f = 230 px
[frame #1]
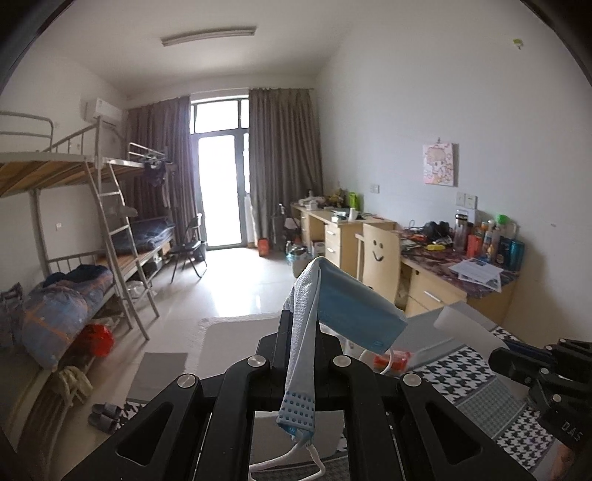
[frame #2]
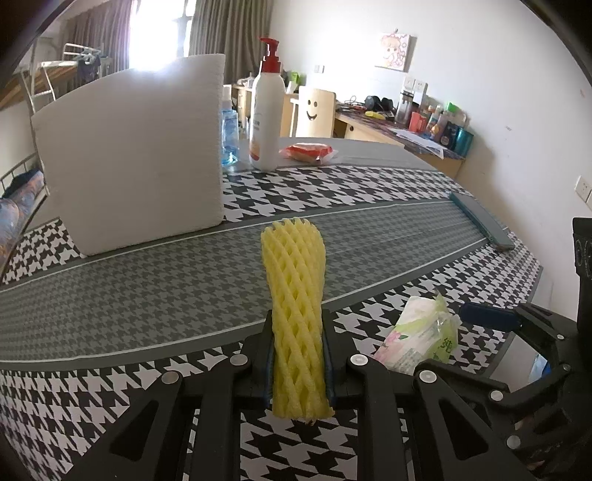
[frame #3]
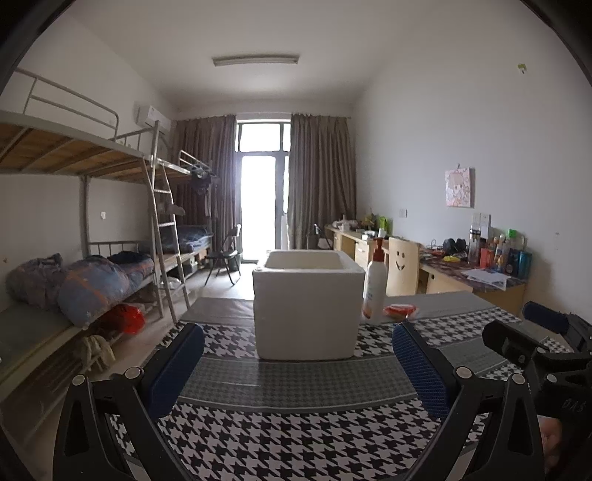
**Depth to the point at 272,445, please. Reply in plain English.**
That's 0.19 m.

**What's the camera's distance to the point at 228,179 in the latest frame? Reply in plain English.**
Around 3.58 m.

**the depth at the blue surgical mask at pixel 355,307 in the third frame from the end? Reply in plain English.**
The blue surgical mask at pixel 355,307 in the third frame from the end sits about 0.14 m away.

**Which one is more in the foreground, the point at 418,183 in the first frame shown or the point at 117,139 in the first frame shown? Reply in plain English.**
The point at 418,183 in the first frame shown is nearer.

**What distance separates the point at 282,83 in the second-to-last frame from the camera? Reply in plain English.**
0.24 m, roughly.

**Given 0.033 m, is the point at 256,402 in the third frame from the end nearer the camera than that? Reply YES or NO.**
NO

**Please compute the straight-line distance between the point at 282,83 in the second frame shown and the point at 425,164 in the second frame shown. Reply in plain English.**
Just about 0.44 m.

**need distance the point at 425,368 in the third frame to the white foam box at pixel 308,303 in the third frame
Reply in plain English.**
About 0.27 m.

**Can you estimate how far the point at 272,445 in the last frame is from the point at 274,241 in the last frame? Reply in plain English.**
They're about 3.95 m apart.

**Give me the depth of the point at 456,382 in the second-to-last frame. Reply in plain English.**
I'd estimate 0.08 m.

